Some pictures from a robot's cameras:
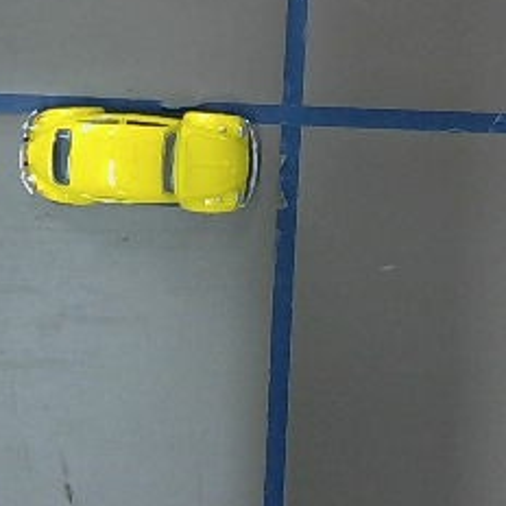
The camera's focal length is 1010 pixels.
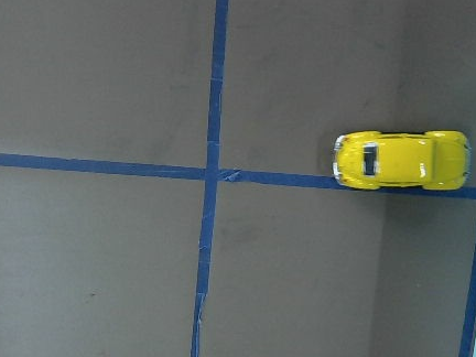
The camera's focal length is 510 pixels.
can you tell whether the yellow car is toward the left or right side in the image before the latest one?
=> left
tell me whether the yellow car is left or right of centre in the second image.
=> right
